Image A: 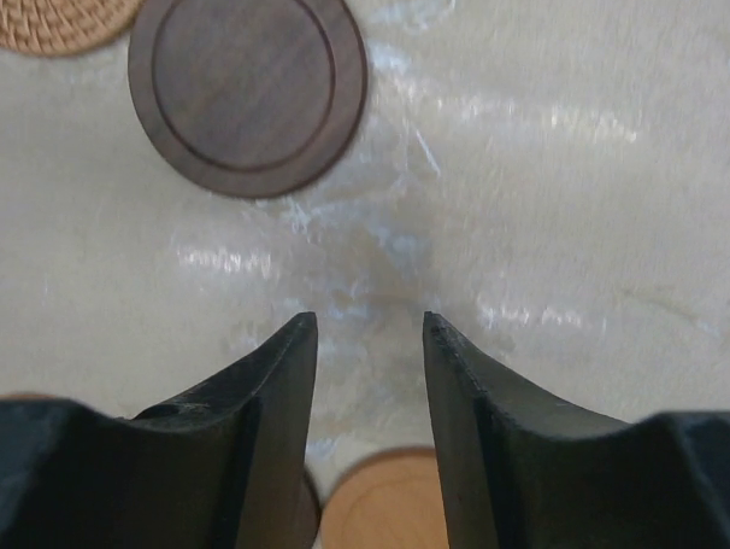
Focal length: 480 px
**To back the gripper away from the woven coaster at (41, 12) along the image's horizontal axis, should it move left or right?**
right

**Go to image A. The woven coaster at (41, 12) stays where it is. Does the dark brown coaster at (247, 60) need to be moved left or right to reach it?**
left

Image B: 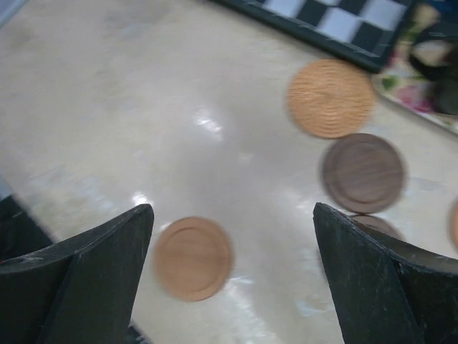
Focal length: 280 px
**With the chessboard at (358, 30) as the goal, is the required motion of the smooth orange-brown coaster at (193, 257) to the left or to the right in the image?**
right

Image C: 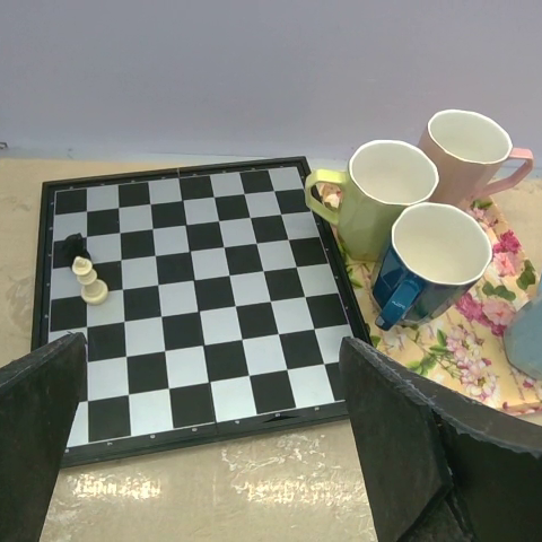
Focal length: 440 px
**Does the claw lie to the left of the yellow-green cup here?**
yes

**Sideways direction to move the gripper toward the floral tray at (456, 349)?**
right

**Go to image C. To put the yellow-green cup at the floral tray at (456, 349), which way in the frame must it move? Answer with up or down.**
down

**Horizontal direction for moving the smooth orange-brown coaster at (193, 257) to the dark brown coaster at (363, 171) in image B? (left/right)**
right

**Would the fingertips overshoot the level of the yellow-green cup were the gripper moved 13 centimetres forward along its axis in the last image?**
no

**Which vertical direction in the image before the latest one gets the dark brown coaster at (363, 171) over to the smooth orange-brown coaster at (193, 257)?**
down

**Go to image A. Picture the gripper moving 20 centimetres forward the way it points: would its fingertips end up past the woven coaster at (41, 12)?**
yes

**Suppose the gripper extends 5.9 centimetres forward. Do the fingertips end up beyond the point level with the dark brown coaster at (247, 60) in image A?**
no

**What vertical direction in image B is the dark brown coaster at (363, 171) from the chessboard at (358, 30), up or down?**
down

